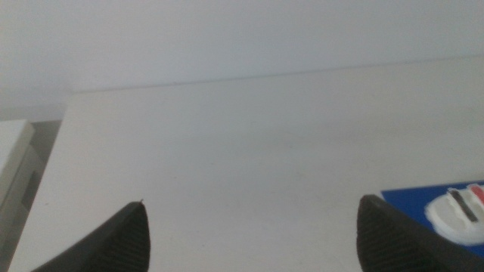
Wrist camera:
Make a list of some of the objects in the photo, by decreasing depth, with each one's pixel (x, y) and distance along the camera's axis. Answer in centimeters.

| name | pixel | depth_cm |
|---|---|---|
| blue mat | [412, 202] | 40.5 |
| black marker | [455, 193] | 37.9 |

